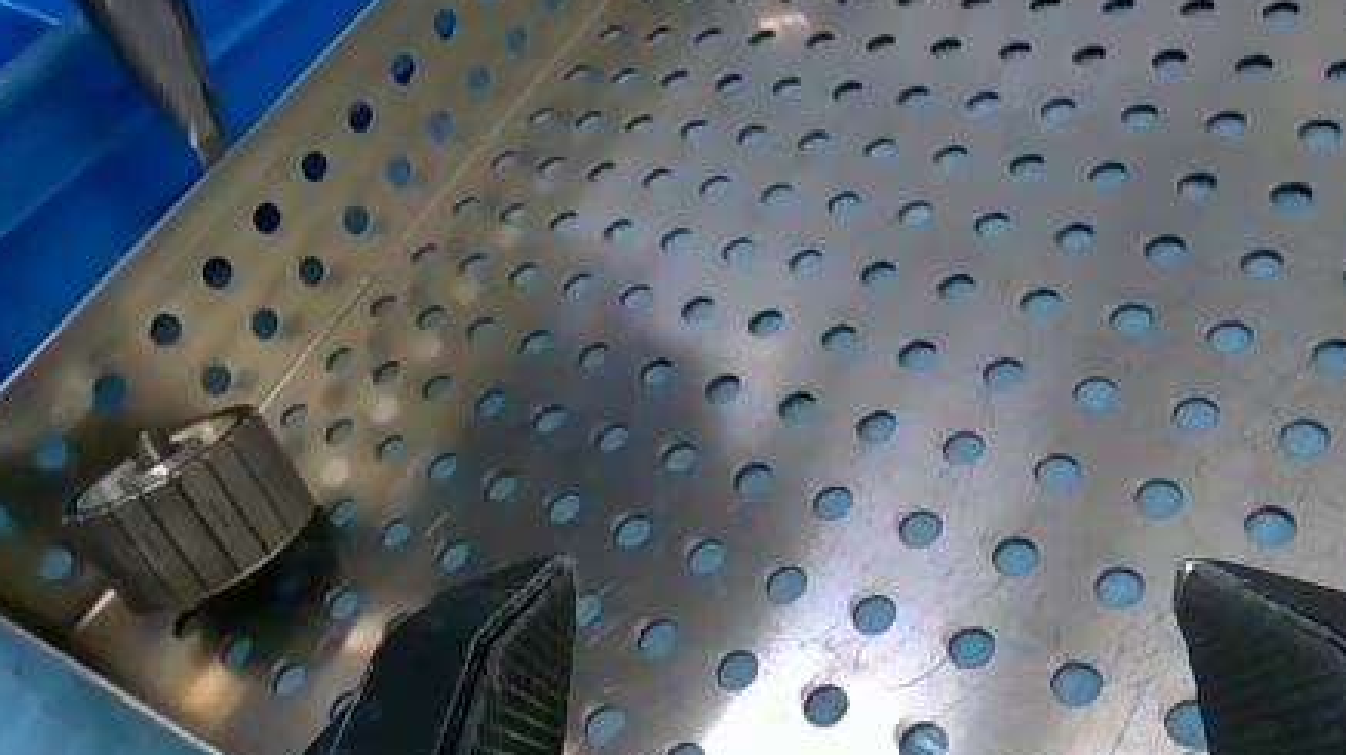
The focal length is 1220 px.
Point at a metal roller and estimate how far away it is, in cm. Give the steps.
Location: (207, 500)
Edge pixels: (99, 571), (279, 446)
Size in pixels = sqrt((279 - 99)^2 + (571 - 446)^2) = 219 px
Actual size: about 3.5 cm
Distance = focal length * actual size / size in pixels = 1220 * 3.5 / 219 = 19.5 cm
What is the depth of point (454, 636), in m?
0.085
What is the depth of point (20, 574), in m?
0.218
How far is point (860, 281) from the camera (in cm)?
21.4
